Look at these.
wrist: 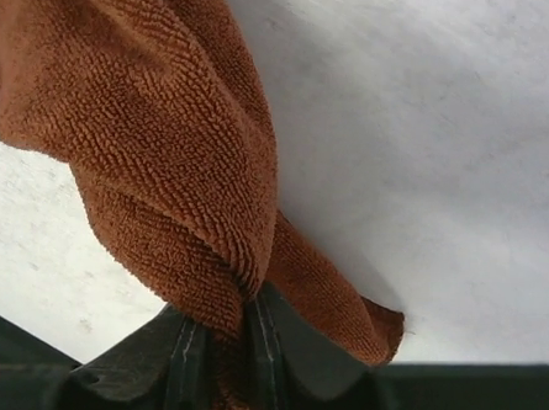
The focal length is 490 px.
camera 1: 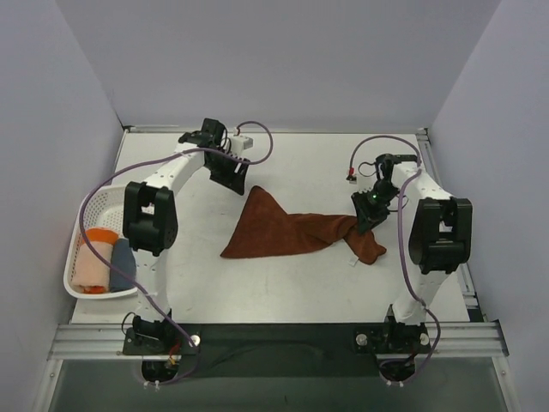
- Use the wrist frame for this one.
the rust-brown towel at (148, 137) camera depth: 4.3 inches
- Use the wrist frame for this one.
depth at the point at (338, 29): 5.6 inches
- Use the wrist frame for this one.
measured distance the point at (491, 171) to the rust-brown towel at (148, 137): 4.2 inches
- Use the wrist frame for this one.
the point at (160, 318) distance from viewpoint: 4.1 inches
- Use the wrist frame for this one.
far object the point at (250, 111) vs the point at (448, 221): the point at (448, 221)
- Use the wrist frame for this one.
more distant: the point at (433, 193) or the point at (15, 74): the point at (433, 193)
